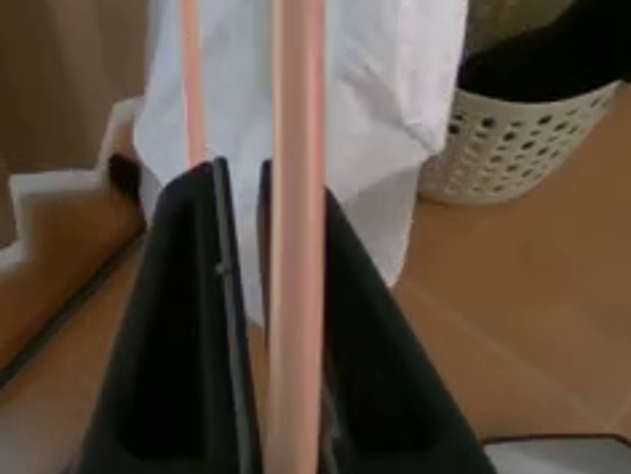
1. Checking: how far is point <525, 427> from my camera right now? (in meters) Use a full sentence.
The image puts point <525, 427> at a depth of 1.21 m.
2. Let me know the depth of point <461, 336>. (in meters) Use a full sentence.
Looking through the camera, point <461, 336> is about 1.26 m away.
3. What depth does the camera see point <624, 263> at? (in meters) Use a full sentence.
The range from the camera to point <624, 263> is 1.34 m.
